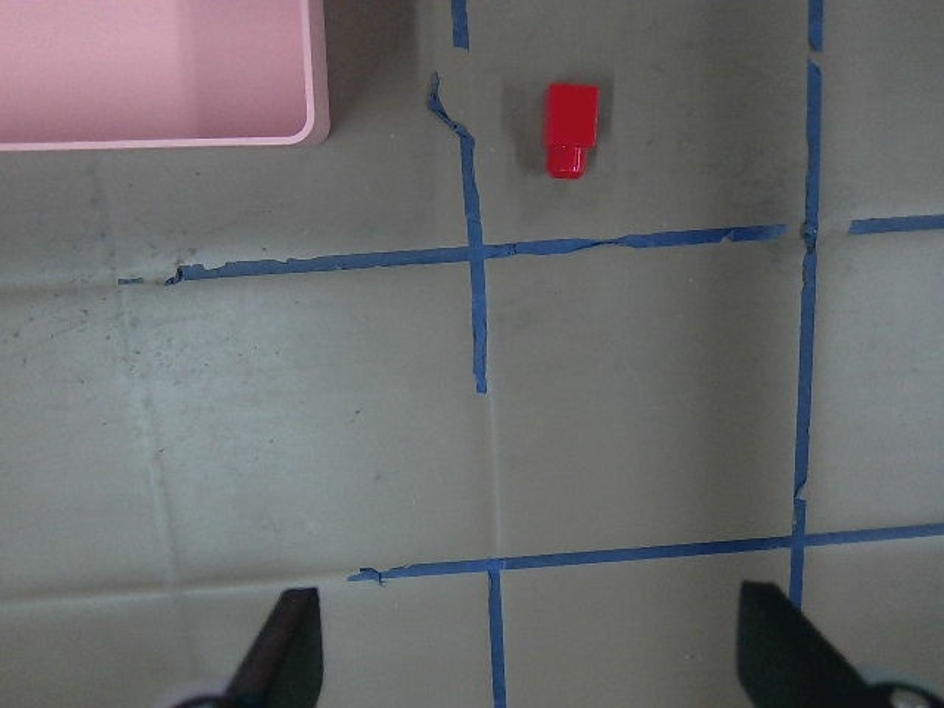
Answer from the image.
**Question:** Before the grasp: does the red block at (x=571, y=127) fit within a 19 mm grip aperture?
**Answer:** no

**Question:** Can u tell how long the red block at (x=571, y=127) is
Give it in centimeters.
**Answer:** approximately 5.9 cm

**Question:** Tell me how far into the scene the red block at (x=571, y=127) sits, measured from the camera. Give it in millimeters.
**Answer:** approximately 436 mm

